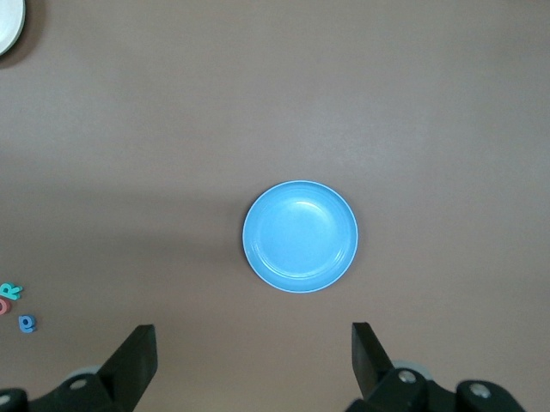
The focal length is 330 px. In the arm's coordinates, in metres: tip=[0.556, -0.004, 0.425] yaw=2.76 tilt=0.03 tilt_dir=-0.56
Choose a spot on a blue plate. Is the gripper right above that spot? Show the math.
Blue plate: pixel (301, 236)
Spot straight below the gripper: (276, 214)
Error right in the picture ≈ 0.043 m
Error up in the picture ≈ -0.040 m
Picture right, in the arm's axes = (cos(yaw), sin(yaw)) = (cos(2.76), sin(2.76)) = (-0.928, 0.372)
Picture up, in the arm's axes = (-sin(yaw), cos(yaw)) = (-0.372, -0.928)
Move = error right × picture right + error up × picture up = 0.043 × (-0.928, 0.372) + (-0.040) × (-0.372, -0.928) = (-0.025, 0.053) m
Goal = tip + move = (0.556, -0.004) + (-0.025, 0.053) = (0.531, 0.049) m
Length of the move = √((-0.025)² + 0.053²) = 0.059 m
Lined up (within 0.02 m)? 0.059 ≥ 0.02, so no
